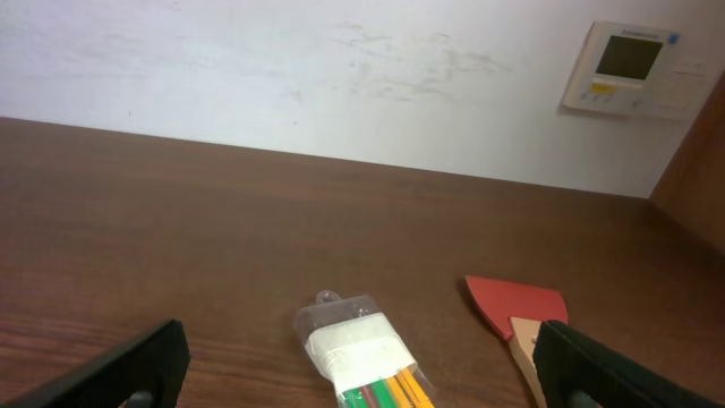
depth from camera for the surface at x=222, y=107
About 23.1 inches.
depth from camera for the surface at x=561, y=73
About 22.0 inches.
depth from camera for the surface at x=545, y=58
About 21.6 inches.
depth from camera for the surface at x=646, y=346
About 13.6 inches.
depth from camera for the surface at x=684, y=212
About 23.8 inches.
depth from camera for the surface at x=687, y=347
About 13.9 inches.
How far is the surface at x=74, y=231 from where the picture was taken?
About 14.7 inches.
